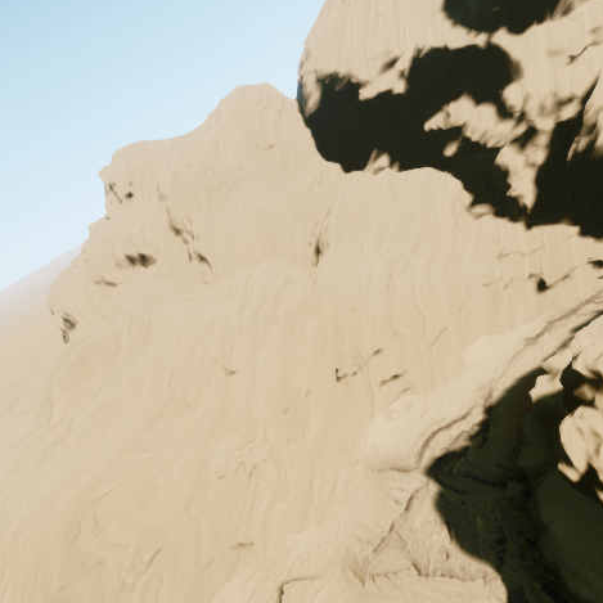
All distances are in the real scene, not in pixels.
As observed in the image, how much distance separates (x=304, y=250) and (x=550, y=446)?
27573mm

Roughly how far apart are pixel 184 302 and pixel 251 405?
1392 centimetres

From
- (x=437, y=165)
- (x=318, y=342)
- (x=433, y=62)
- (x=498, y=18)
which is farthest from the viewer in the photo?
(x=437, y=165)

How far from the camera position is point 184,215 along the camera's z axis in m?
43.8

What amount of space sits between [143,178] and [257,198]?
19.0 m

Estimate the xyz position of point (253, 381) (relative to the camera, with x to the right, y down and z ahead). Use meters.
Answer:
(-3.51, 5.87, 29.87)

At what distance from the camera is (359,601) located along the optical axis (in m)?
22.0

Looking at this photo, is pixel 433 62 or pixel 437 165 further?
pixel 437 165

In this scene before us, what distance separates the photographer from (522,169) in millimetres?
35062

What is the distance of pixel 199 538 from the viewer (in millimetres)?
26235

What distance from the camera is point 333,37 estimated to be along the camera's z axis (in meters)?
45.8

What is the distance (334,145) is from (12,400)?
6981 centimetres

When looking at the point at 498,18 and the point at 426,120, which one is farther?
the point at 426,120

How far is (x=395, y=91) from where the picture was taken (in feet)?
142

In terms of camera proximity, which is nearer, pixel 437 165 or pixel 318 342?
pixel 318 342

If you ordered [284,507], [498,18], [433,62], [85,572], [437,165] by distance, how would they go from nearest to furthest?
1. [85,572]
2. [284,507]
3. [498,18]
4. [433,62]
5. [437,165]

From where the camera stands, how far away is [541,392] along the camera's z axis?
72.5 ft

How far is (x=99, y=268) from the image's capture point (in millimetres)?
46256

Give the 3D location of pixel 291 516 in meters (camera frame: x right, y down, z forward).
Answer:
(-0.73, 14.56, 27.34)

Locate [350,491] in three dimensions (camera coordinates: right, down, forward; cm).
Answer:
(331, 1303, 2771)

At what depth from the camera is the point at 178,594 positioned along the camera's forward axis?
25.1 metres

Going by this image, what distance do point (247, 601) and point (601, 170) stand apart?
39540 mm

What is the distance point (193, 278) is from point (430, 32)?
3244 centimetres
